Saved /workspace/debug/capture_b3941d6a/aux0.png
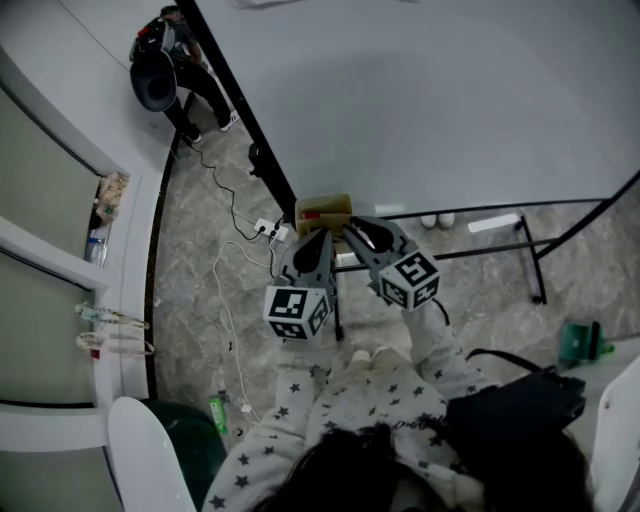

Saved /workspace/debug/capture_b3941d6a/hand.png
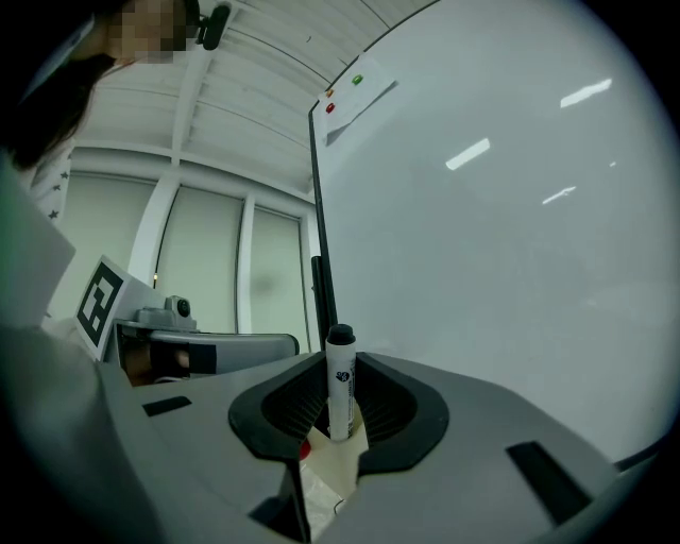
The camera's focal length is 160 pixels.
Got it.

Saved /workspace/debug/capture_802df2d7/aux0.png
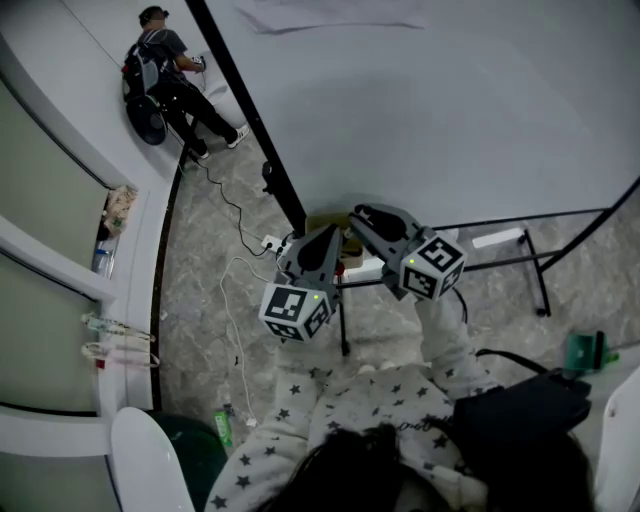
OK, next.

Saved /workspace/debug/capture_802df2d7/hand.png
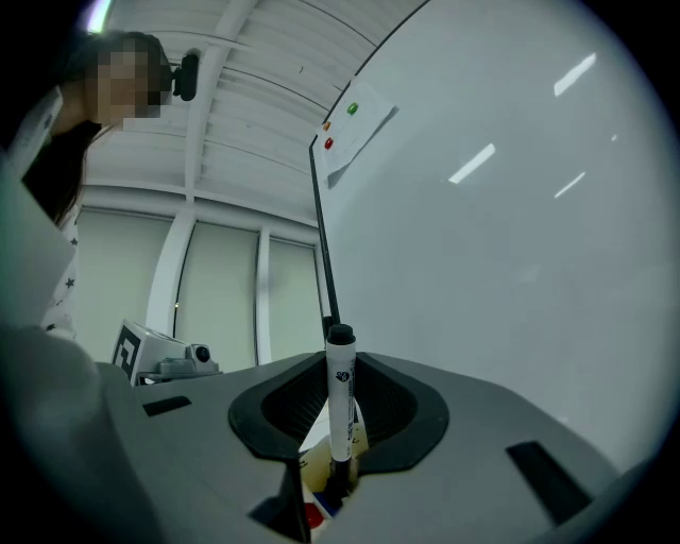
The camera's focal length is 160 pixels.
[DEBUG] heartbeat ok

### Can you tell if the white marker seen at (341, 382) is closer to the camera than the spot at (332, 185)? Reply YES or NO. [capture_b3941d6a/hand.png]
YES

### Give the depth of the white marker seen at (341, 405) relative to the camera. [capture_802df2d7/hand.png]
0.090 m

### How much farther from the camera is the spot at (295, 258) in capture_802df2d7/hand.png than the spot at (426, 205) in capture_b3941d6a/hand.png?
1.971 m

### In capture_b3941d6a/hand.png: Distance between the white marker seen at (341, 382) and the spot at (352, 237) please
0.182 m

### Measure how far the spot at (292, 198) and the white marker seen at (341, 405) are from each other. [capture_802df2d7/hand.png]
2.188 m

